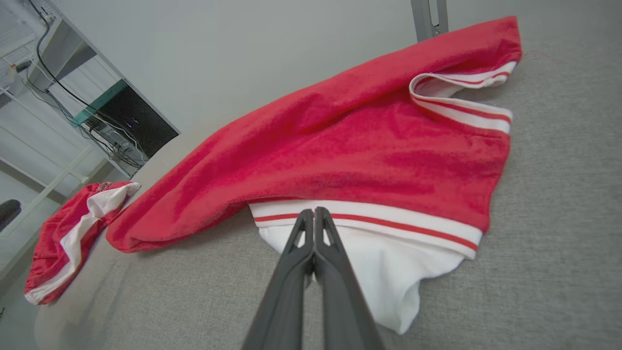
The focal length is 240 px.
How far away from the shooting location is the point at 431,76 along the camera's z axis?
179 mm

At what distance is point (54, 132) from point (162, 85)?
5.466 feet

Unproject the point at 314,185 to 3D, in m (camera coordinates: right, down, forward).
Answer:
(0.002, -0.006, 0.169)

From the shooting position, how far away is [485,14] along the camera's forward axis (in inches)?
18.24

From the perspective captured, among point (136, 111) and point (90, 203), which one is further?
point (136, 111)

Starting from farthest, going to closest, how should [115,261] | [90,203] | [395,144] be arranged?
[90,203]
[115,261]
[395,144]

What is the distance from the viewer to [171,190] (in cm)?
26.0

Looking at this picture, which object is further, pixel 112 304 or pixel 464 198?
pixel 112 304

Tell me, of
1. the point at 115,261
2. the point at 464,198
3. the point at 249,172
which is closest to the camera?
the point at 464,198

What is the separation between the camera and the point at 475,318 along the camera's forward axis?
106 mm

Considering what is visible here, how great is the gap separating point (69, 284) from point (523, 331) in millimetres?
517

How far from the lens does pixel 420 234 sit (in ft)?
0.42

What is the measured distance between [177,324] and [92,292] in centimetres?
19.2

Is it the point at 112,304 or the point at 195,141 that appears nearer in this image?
the point at 112,304

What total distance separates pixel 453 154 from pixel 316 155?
10.1cm

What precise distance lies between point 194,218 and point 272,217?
0.258 ft

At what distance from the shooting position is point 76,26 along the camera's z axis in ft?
2.38

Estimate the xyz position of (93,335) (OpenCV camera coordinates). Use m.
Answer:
(-0.225, 0.145, 0.237)

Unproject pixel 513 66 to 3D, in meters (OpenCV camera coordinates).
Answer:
(0.145, -0.091, 0.164)

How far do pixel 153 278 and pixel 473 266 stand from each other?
270mm

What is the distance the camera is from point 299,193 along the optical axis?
17.3 centimetres

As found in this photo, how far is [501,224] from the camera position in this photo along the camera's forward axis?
0.404 feet

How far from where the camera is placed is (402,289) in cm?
10.7
